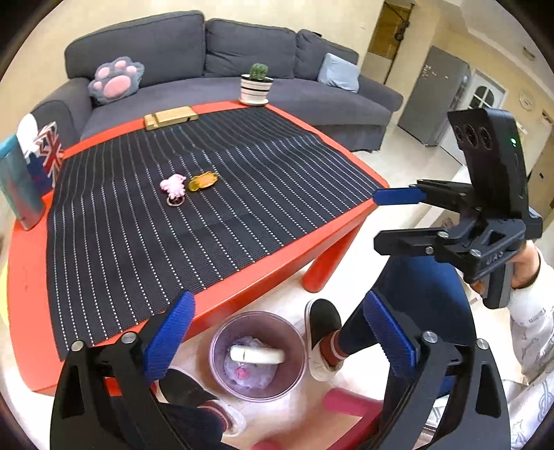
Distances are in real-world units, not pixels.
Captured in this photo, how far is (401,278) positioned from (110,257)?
40.8cm

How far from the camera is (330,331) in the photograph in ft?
1.995

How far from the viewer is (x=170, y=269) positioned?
201mm

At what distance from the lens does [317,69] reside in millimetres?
1216

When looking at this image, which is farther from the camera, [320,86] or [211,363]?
[320,86]

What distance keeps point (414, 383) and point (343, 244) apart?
50.9 cm

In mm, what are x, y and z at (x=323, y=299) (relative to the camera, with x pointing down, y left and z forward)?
(224, -151, 697)

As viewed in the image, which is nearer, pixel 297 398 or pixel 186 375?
pixel 186 375

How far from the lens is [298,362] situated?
0.425 meters

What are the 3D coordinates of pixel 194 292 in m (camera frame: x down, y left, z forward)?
(0.057, 0.084, 0.193)

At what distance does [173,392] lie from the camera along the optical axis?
1.322ft

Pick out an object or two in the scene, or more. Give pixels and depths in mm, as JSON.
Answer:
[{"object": "bench", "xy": [277, 278], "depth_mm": 242}, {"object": "pink charm", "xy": [173, 185], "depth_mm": 261}, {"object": "pale wrapper", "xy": [256, 377], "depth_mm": 495}]

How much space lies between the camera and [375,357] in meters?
0.622

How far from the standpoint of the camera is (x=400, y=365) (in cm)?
6.2

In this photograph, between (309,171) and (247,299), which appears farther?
(309,171)

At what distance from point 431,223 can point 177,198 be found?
930 mm

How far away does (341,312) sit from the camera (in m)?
0.712

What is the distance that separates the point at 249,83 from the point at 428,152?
10.283ft
